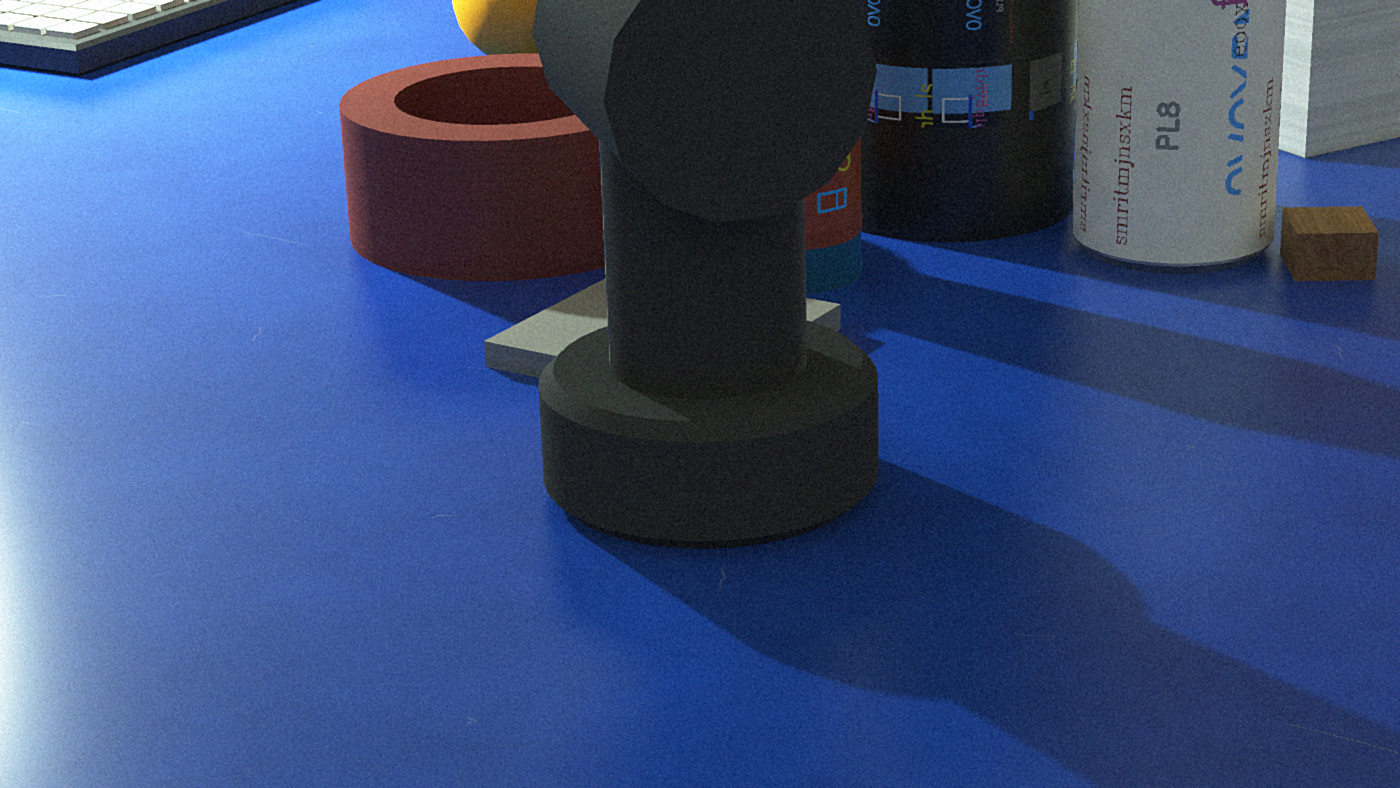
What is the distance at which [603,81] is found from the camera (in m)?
0.617

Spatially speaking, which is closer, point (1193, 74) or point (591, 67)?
point (591, 67)

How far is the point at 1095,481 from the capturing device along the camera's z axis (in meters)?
0.696

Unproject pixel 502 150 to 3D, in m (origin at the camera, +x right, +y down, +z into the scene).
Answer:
(-0.064, -0.079, 0.845)

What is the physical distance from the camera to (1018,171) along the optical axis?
0.881m

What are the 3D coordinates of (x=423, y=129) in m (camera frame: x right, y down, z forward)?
(-0.091, -0.087, 0.858)

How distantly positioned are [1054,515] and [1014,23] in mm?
240

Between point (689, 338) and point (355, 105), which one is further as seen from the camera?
point (355, 105)

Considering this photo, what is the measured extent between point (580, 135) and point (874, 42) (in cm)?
10.4

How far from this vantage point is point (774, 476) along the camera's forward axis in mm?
655

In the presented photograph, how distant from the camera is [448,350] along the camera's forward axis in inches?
31.59

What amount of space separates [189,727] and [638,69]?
7.22 inches

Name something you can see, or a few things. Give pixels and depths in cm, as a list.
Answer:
- block (1329, 243): 83.3 cm

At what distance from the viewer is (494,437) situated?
736mm

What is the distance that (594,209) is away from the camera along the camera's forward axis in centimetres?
86.2

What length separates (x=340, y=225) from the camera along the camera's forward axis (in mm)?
922

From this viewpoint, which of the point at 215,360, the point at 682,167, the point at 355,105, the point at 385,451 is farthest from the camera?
the point at 355,105

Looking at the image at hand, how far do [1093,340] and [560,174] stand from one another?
0.602 ft
